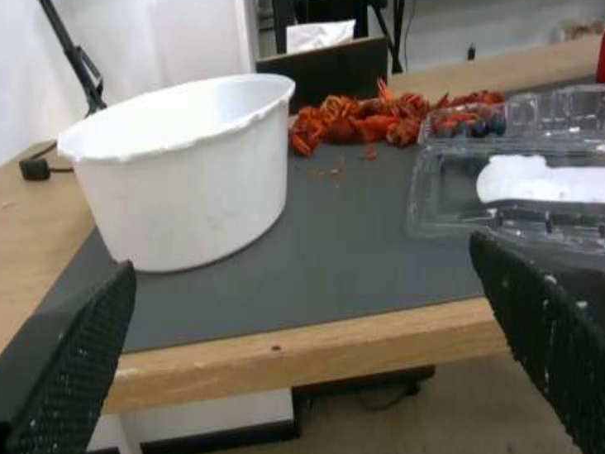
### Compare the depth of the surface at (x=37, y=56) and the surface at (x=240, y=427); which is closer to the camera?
The closer one is the surface at (x=37, y=56).

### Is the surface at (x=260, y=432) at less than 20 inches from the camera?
no

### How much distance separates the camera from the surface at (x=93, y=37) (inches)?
The camera is 30.6 inches from the surface at (x=93, y=37).

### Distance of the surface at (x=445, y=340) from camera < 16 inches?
yes

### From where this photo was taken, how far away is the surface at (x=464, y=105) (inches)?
Maybe 18.9 inches.

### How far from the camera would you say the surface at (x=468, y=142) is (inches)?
Approximately 15.7 inches.

